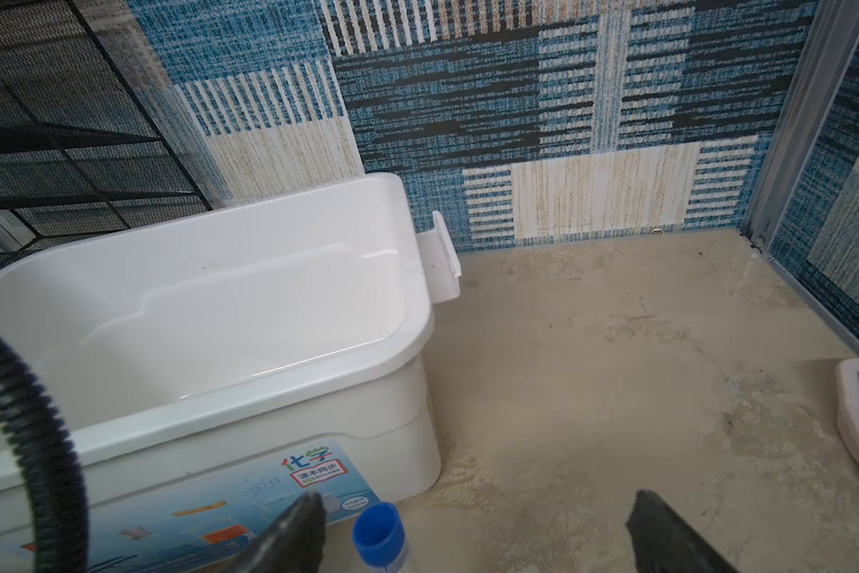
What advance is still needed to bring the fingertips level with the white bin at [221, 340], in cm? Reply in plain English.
Depth-wise, along the approach, the white bin at [221, 340] lies in front of the fingers by 26.1 cm.
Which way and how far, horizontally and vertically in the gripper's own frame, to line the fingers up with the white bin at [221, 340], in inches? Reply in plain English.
The in-plane displacement from the gripper axis to the white bin at [221, 340] amounts to 10.4 in left and 4.1 in down.
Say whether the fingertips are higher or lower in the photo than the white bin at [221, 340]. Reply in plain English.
The fingertips are lower in the photo.
